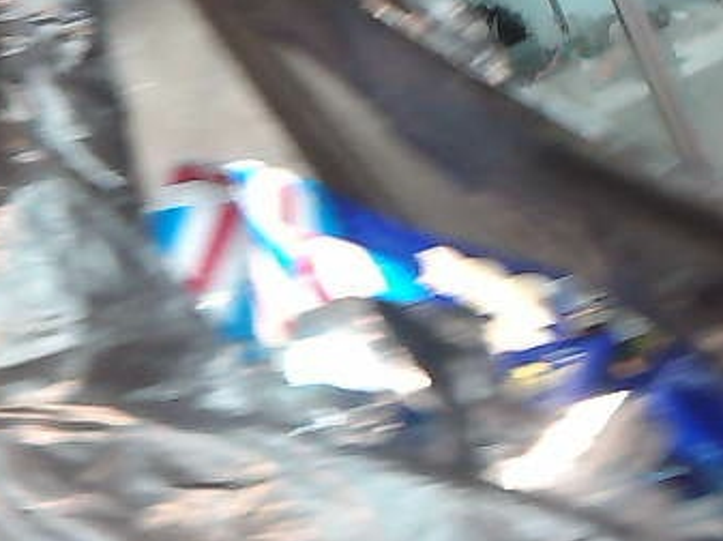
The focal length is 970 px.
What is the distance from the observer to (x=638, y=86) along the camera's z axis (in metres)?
2.80

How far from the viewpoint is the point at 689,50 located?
2.74 metres

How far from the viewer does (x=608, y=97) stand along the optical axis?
2.83 metres

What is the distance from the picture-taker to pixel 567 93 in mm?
2854

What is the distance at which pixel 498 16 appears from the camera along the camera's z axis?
2872mm
